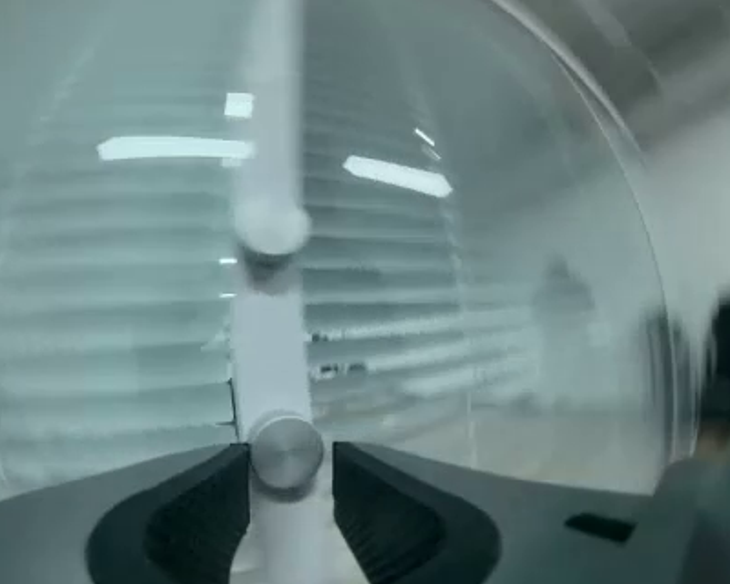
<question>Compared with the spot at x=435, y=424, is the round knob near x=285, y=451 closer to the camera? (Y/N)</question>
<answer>Y</answer>
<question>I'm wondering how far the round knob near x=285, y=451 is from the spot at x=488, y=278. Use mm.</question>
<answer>229 mm</answer>
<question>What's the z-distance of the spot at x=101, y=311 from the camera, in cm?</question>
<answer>10.7 cm</answer>
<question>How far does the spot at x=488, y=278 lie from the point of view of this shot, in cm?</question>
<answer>25.8 cm</answer>
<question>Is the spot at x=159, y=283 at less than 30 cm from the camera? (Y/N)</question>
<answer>Y</answer>
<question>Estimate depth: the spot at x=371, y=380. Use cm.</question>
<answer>17.7 cm</answer>
